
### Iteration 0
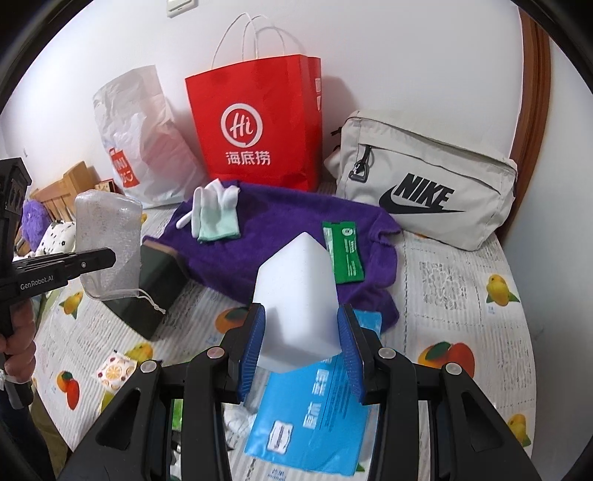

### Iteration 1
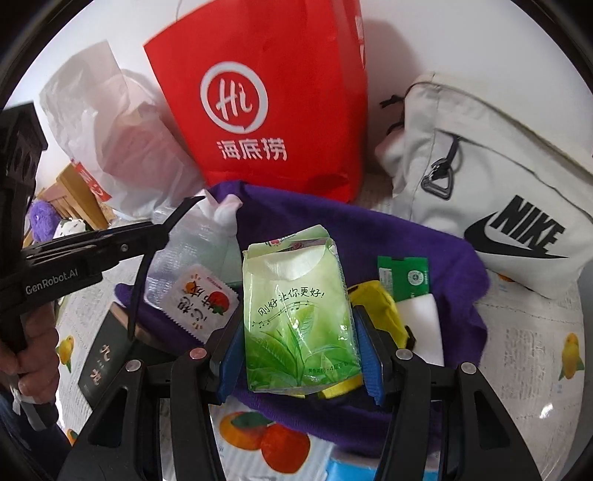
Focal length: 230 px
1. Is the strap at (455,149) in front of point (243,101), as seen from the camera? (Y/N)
Y
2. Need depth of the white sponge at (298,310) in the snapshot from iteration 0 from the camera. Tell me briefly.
That's 10.6 centimeters.
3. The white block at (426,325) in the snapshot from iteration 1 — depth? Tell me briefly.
Close to 13.9 centimeters.
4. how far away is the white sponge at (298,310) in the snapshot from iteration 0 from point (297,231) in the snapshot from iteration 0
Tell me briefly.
It comes to 27.2 centimeters.
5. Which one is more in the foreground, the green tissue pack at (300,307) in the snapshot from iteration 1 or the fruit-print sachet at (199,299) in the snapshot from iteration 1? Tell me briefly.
Should be the green tissue pack.
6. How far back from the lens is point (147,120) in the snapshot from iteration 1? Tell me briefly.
It's roughly 24.8 centimeters from the lens.
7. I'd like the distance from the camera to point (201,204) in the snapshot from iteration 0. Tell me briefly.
Looks like 34.2 centimeters.
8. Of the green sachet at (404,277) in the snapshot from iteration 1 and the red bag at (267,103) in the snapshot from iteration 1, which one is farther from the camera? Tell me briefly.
The green sachet is further away.
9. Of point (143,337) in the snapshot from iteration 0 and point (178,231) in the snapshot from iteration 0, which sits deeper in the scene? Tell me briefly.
It's point (178,231) in the snapshot from iteration 0.
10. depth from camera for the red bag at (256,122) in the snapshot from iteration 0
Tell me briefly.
Depth: 33.6 centimeters.
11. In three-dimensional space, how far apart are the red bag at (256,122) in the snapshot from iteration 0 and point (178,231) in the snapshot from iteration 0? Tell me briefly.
About 22.7 centimeters.
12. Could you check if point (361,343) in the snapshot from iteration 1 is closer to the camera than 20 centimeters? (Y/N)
Y
